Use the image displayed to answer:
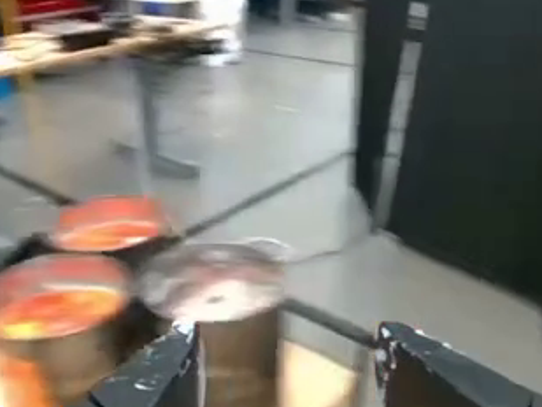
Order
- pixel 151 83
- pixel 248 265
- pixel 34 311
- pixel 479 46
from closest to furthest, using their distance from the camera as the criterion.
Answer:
pixel 34 311 → pixel 248 265 → pixel 479 46 → pixel 151 83

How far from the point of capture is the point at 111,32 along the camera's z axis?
261.2cm

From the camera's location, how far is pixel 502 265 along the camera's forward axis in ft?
7.13

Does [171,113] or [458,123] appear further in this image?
[171,113]

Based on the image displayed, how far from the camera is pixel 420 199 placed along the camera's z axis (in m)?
2.38

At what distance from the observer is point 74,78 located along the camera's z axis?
494.9 centimetres

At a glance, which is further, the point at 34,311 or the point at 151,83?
the point at 151,83

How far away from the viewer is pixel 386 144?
2492mm

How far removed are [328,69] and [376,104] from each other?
305.0cm

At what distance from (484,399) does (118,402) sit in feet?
0.15

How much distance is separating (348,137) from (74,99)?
2.19 m

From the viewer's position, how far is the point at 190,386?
0.289ft

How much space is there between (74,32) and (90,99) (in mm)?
2067

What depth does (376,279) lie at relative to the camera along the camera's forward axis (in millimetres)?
2270

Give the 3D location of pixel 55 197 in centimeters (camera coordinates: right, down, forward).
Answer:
(-110.4, -3.1, 282.4)

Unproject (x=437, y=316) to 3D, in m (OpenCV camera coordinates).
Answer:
(0.602, 0.414, 2.075)

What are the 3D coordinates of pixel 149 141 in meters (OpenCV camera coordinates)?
(-0.664, -0.336, 3.077)

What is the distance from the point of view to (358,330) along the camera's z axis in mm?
1966

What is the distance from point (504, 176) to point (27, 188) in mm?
2298

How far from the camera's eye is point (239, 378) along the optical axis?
270 millimetres

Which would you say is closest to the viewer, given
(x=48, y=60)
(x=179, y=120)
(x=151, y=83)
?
(x=48, y=60)

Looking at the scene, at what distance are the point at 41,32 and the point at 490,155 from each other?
6.557 ft

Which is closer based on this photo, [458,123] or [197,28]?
[458,123]
